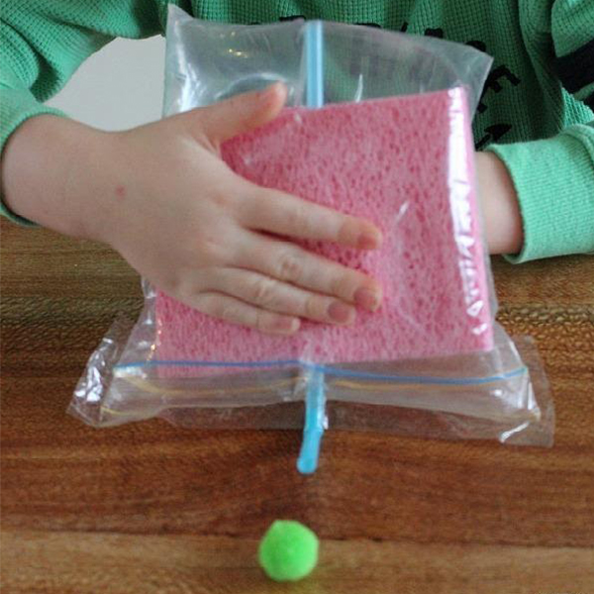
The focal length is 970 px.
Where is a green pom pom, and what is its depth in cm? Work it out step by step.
Position in the image: (288, 550)
Endpoints: (278, 580), (298, 522)
Span in the image = √((298 - 278)² + (580 - 522)²) = 61 px
Real span ≈ 2.3 cm
Distance = focal length × real span / span in the image = 970 × 2.3 / 61 = 36.6 cm
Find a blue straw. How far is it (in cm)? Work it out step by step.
Position in the image: (317, 373)
Endpoints: (309, 472), (313, 21)
Span in the image = √((313 - 309)² + (472 - 21)²) = 451 px
Real span ≈ 19.5 cm
Distance = focal length × real span / span in the image = 970 × 19.5 / 451 = 41.9 cm
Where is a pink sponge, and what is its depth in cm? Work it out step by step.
Position in the image: (381, 189)
Endpoints: (200, 373), (467, 112)
Span in the image = √((467 - 200)² + (373 - 112)²) = 373 px
Real span ≈ 15.6 cm
Distance = focal length × real span / span in the image = 970 × 15.6 / 373 = 40.6 cm
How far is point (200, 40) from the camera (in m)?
0.461
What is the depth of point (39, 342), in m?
0.479
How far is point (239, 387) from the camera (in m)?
0.430
